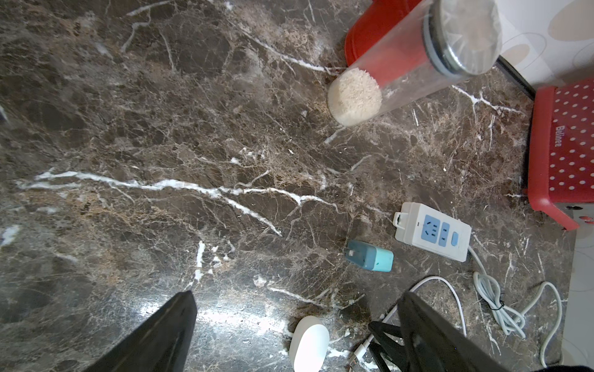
**Question:** In terms of distance from the camera, does the point at <398, 86> exceed the point at <332, 197>? Reply YES or NO.
**Answer:** NO

**Question:** I'd like the distance from the camera to the point at <270, 221>.
**Answer:** Depth: 252 mm.

**Question:** Which one is less deep in the scene, the point at <536, 67> or the point at <232, 297>?
**Answer:** The nearer one is the point at <232, 297>.

**Question:** For this image, determine the depth of the point at <104, 193>.
**Answer:** About 194 mm from the camera.

**Question:** Using depth, how far is the point at <274, 288> from the point at <398, 86>?
**Answer:** The distance is about 242 mm.

**Question:** Is the point at <274, 288> at less than 200 mm from the camera? Reply YES or NO.
**Answer:** NO

**Question:** I'm wondering how far the point at <536, 67> is from the point at <332, 197>.
**Answer:** Best guess: 605 mm.

